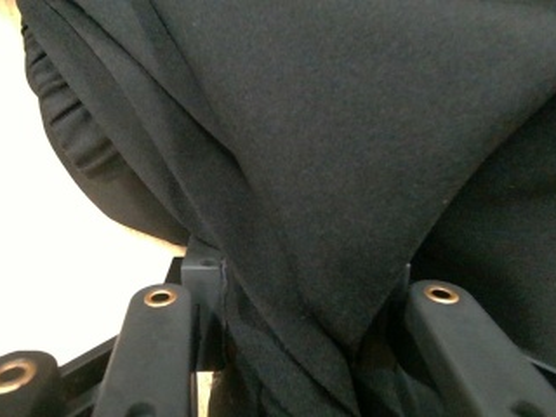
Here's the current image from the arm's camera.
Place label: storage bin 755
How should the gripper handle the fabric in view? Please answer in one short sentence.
It should hold the fabric firmly between its fingers and move slowly to avoid snagging it.
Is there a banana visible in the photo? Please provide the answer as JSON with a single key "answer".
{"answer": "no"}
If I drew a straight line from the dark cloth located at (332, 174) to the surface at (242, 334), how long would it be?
1.5 inches
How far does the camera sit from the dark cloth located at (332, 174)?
3.0 inches
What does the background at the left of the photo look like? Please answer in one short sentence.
The background at the left is a very bright, nearly white area.
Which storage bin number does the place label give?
Storage bin 755
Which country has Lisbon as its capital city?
Portugal
